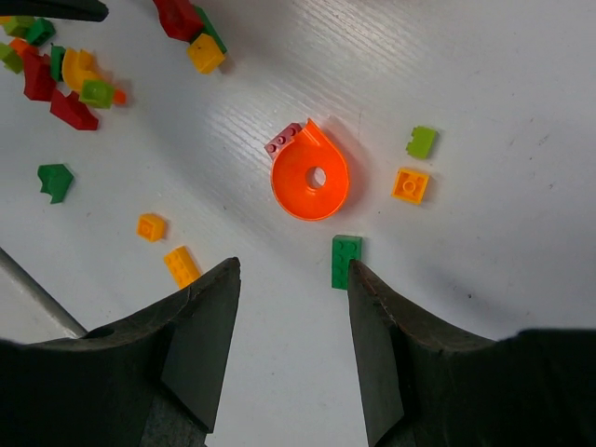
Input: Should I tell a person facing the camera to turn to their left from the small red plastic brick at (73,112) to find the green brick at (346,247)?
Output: Yes.
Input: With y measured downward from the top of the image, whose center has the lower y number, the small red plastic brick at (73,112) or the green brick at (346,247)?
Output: The small red plastic brick.
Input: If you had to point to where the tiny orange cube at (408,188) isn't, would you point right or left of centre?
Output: Left.
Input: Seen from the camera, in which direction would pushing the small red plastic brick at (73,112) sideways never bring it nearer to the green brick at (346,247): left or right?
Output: Left.
